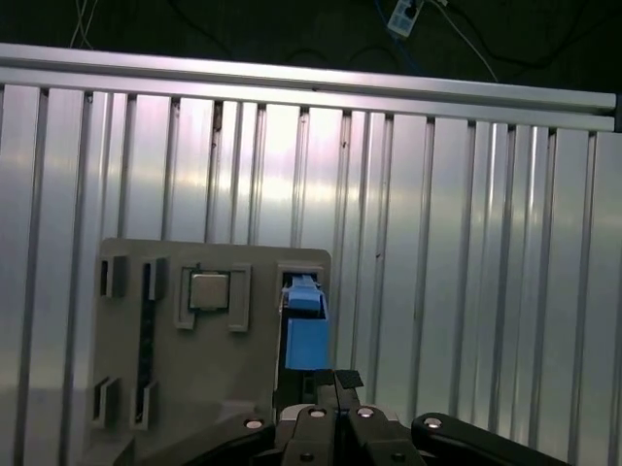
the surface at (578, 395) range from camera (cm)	36.8
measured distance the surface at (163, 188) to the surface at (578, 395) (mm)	441
